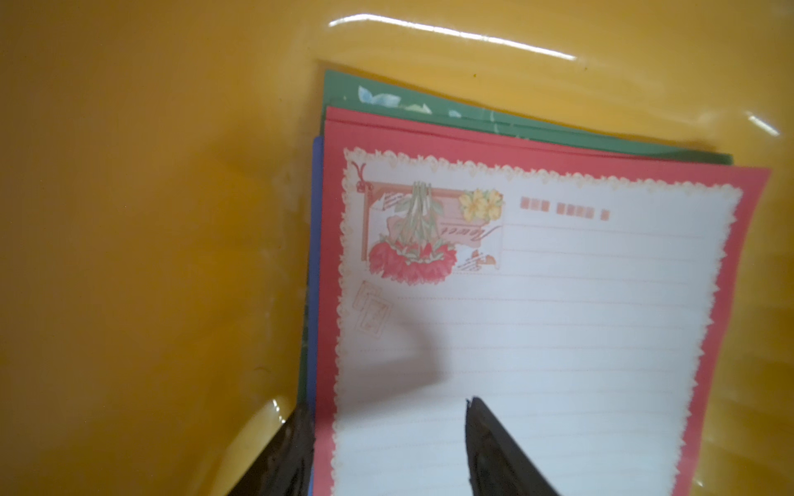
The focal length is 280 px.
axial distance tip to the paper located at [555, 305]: 2.5 cm
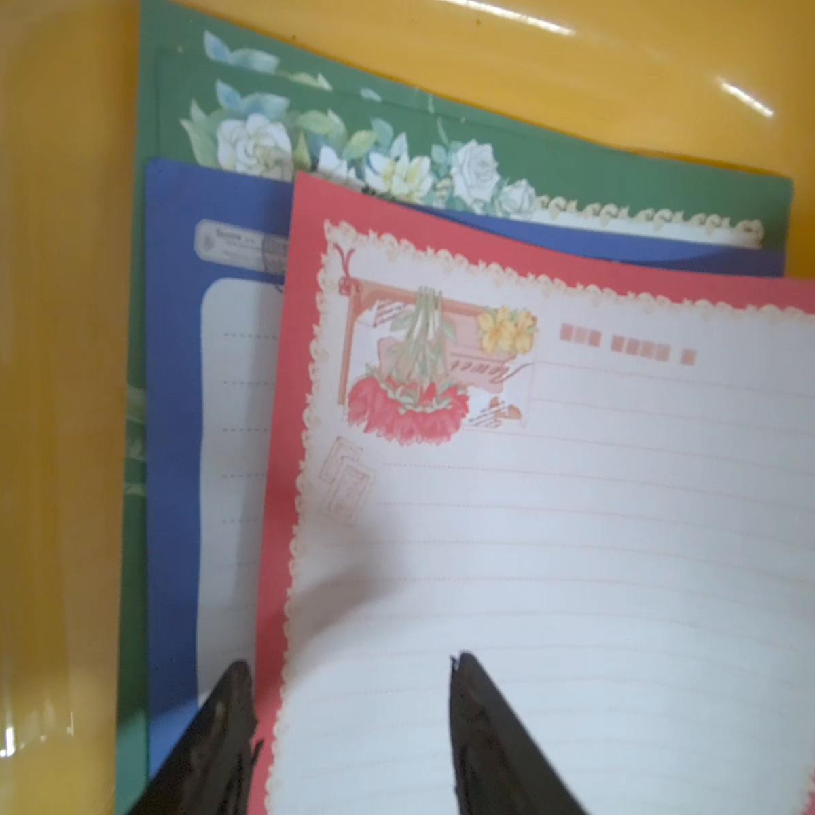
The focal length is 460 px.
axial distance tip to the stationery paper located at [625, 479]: 3.4 cm
